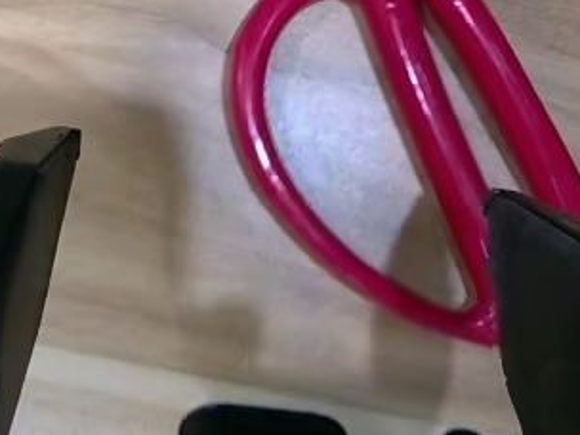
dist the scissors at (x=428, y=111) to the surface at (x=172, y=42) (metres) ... 0.051
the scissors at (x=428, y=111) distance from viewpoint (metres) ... 0.144
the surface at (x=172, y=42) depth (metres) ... 0.143
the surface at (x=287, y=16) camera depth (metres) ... 0.140
